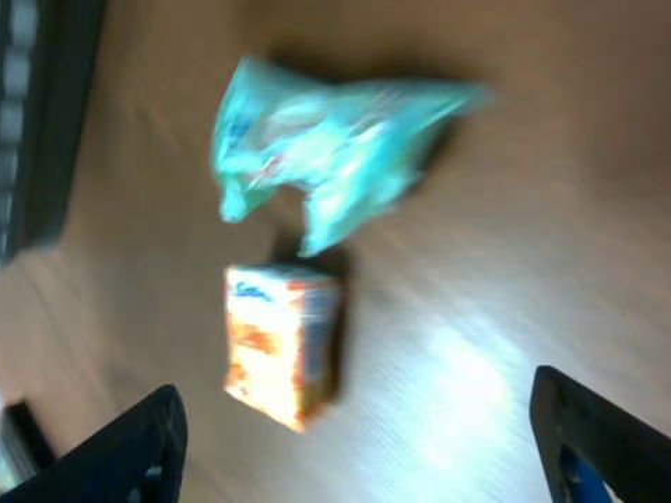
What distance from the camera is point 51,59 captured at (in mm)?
318

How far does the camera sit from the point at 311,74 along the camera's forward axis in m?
0.222

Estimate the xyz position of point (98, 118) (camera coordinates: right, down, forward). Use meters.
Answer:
(-0.184, -0.104, 0.354)

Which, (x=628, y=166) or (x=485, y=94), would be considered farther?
(x=485, y=94)

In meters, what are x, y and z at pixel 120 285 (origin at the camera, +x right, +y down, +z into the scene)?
(-0.166, 0.027, 0.355)

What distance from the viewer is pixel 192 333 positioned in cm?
30.3

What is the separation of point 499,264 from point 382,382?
3.14 inches

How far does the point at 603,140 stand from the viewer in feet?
0.487

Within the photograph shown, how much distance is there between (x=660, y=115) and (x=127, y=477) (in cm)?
17.0

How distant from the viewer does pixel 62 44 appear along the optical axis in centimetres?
31.8

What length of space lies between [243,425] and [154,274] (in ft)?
0.410

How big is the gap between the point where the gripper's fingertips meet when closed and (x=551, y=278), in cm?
10.5

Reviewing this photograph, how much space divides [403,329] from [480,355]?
0.117ft

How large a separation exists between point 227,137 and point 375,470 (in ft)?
0.564

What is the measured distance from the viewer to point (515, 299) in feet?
0.561

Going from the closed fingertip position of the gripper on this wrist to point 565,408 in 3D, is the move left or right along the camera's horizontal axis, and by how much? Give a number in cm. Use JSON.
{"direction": "right", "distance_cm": 3.9}

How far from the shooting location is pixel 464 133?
0.177 metres

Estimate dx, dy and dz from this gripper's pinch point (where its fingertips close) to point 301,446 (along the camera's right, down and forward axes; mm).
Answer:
(-21, 72, 154)

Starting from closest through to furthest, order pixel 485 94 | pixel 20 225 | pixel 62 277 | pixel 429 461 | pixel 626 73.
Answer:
1. pixel 626 73
2. pixel 485 94
3. pixel 429 461
4. pixel 20 225
5. pixel 62 277

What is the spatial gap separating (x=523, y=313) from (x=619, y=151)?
65 millimetres

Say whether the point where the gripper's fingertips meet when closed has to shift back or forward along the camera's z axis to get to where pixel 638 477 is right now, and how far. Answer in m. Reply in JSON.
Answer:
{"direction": "back", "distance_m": 0.035}

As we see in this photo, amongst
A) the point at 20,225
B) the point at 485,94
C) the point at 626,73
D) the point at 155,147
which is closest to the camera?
the point at 626,73

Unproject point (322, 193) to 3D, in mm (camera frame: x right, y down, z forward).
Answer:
(-5, -22, 170)

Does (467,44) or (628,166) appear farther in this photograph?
(467,44)

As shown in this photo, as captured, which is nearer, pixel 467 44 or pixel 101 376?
pixel 467 44

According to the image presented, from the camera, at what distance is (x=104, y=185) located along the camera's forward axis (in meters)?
0.357

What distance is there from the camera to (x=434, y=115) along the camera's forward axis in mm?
156
